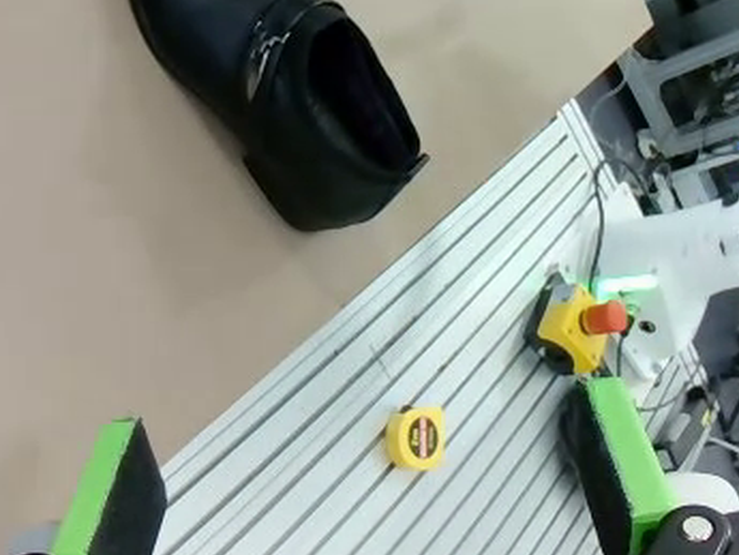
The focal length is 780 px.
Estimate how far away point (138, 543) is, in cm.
11.9
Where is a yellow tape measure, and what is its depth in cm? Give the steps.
Pixel: (414, 433)
Edges: (414, 408), (414, 470)
Size in the image = 470 - 408 = 62 px
Real size ~ 5.8 cm
Depth = focal length * real size / size in the image = 780 * 5.8 / 62 = 73.0 cm
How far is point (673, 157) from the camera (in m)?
2.808
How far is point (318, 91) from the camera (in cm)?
47.6
